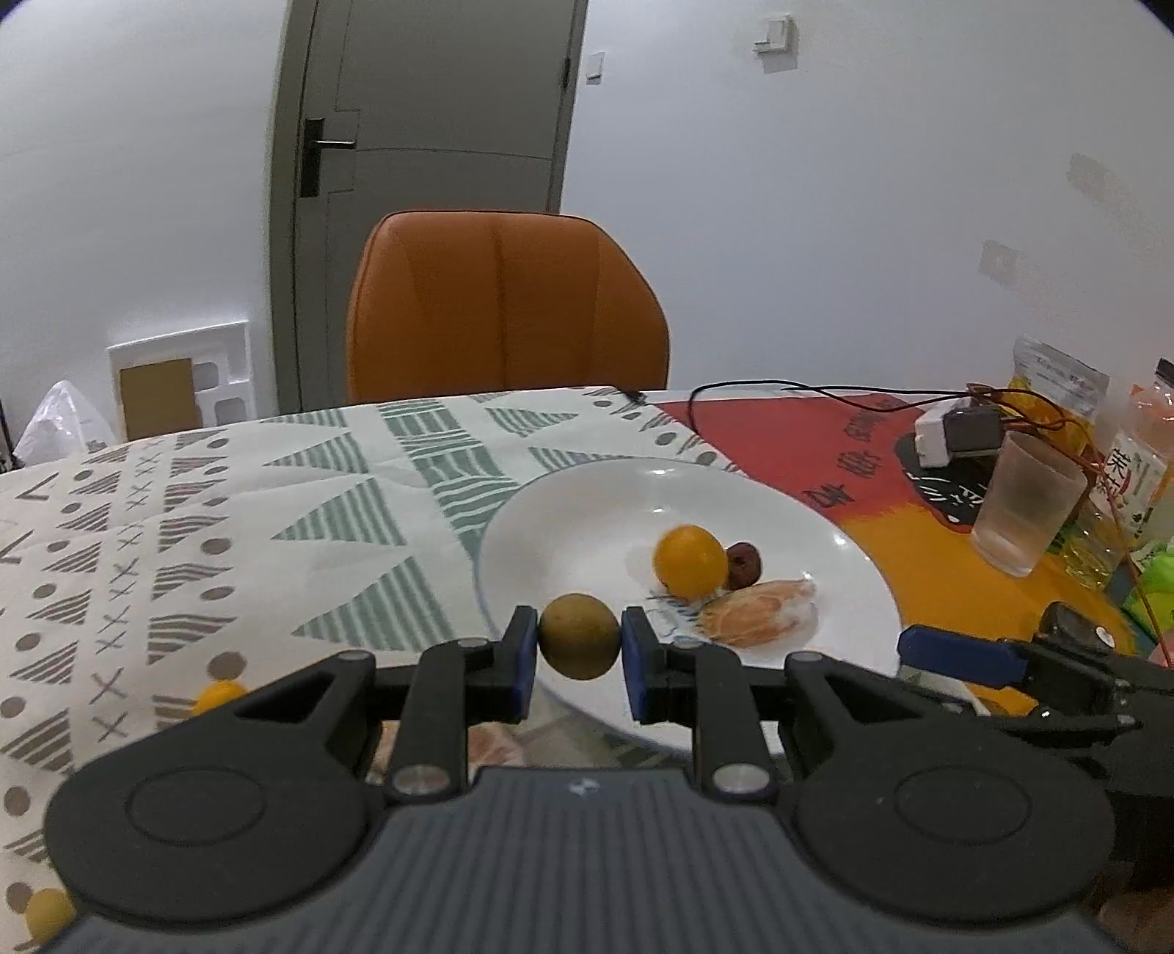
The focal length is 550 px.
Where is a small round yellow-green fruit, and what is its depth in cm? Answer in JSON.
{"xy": [577, 627], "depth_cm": 13.3}
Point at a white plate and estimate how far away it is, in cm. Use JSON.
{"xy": [585, 528], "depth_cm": 30.0}
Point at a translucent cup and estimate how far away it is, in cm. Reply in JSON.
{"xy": [1033, 492], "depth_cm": 31.4}
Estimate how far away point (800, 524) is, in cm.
30.5
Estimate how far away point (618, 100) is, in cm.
122.4
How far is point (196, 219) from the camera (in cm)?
107.9
